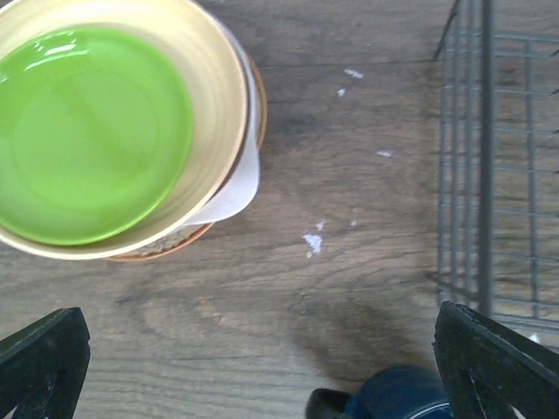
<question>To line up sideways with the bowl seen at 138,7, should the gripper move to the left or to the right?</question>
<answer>left</answer>
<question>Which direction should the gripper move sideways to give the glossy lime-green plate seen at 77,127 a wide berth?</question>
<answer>right</answer>
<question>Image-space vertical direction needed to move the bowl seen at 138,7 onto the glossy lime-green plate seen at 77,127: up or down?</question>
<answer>down</answer>
